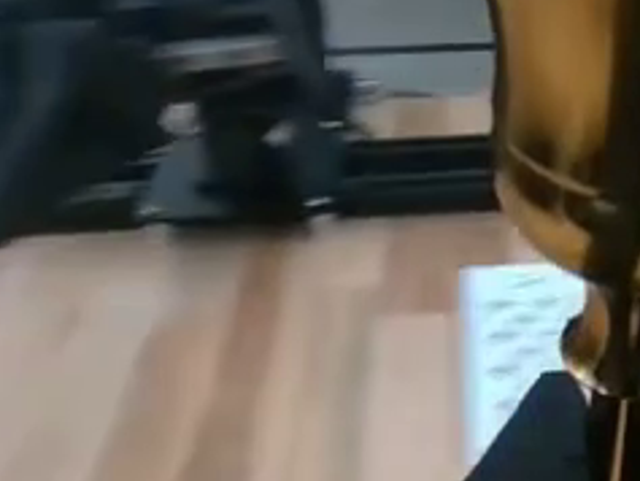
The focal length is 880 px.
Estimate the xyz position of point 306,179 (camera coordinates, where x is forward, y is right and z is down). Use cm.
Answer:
(59.1, -0.6, -3.9)

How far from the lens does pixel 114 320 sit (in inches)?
21.66

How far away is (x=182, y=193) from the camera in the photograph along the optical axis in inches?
24.26

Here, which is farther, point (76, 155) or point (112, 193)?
point (112, 193)

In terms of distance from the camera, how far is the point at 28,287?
0.590 meters

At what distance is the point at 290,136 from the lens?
22.99 inches

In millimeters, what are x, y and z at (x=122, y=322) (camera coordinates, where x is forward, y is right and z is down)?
(546, -110, 48)

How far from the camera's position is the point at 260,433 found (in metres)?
0.454

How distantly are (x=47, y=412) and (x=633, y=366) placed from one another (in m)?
0.447

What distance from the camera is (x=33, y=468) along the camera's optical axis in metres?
0.461

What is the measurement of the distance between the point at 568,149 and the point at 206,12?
29.4cm

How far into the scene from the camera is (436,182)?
1.963 ft

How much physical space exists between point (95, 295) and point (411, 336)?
20.0 centimetres

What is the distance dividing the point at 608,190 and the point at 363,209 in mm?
524

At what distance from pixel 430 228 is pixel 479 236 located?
0.110 ft

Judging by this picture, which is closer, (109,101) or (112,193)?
(109,101)

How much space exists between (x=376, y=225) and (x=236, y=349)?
137 mm

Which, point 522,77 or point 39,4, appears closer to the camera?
point 522,77

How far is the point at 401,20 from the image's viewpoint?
2.707 metres

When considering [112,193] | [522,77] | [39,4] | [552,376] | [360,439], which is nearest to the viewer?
[522,77]

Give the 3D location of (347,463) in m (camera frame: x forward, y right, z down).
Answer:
(0.426, 0.014, 0.107)

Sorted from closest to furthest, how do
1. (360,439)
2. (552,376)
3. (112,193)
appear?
(552,376) → (360,439) → (112,193)

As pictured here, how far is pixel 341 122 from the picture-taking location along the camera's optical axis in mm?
640
